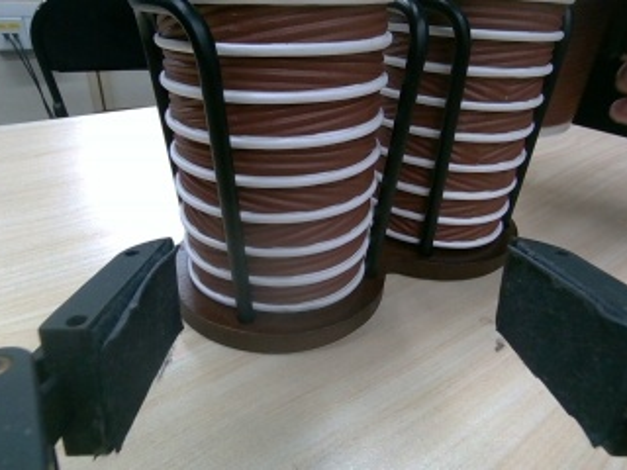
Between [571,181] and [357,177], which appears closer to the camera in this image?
[357,177]

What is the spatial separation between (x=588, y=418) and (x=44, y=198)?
12.62 inches

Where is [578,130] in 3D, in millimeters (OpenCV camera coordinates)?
(304, -120, 497)

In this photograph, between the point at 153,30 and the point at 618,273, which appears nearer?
the point at 153,30

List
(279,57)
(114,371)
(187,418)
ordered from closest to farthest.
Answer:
(114,371) < (279,57) < (187,418)

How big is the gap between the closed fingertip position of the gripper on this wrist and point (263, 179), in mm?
48

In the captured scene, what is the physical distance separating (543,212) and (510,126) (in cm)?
13.3

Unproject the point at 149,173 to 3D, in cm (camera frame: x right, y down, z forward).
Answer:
(-13.0, -4.9, 33.2)

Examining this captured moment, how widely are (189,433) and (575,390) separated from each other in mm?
119

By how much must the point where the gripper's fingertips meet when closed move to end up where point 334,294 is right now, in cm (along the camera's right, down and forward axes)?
(0.4, 1.8, 7.1)

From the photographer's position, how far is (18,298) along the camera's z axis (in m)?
0.197

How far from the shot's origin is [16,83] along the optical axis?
125.4 centimetres

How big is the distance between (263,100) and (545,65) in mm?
140

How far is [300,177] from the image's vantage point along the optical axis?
0.487 feet

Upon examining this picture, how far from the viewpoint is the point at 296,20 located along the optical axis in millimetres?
123

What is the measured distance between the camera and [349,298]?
0.192 metres

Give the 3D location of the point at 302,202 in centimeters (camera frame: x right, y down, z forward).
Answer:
(-0.4, -1.2, 15.5)

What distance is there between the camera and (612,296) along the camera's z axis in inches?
2.91

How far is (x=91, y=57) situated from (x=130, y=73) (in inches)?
20.35

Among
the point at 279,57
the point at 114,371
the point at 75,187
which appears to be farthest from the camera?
the point at 75,187

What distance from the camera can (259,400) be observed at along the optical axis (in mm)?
157

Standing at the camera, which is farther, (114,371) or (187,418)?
(187,418)

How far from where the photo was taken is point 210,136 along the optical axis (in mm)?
135

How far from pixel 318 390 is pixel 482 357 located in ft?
0.239

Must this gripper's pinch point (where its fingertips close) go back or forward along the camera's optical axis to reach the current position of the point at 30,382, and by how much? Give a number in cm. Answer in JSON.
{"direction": "back", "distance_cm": 5.7}

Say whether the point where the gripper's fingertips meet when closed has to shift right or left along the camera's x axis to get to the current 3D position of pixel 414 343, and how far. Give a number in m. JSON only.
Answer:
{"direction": "right", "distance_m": 0.039}

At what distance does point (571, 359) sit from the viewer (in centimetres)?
7.9
